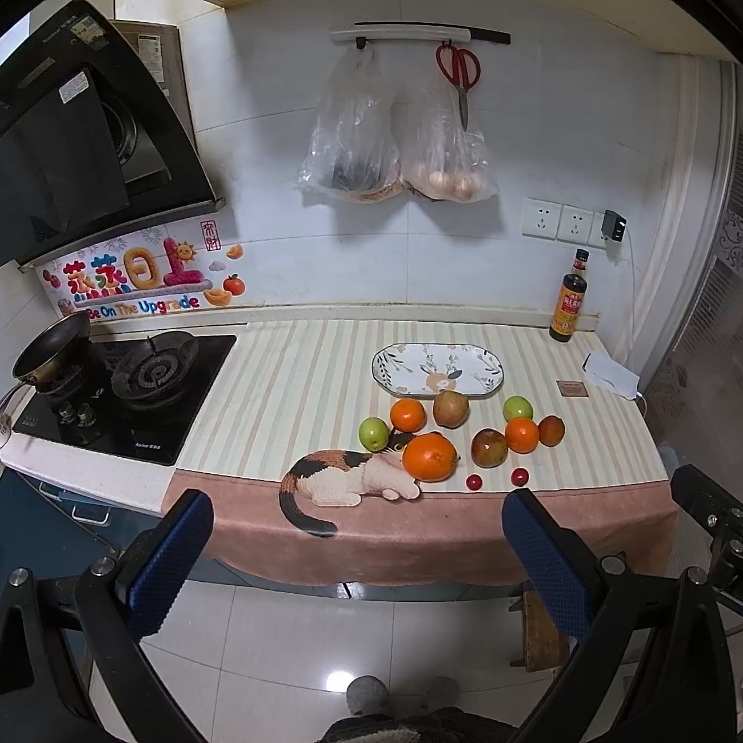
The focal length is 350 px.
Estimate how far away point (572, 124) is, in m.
0.458
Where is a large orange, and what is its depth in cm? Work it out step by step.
Position in the image: (429, 456)
Edge pixels: (411, 440), (449, 477)
Size in pixels = sqrt((449 - 411)^2 + (477 - 440)^2) = 53 px
True size: about 8.3 cm
Depth = focal length * true size / size in pixels = 350 * 8.3 / 53 = 54.8 cm
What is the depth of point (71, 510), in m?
0.601
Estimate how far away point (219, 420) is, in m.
0.667
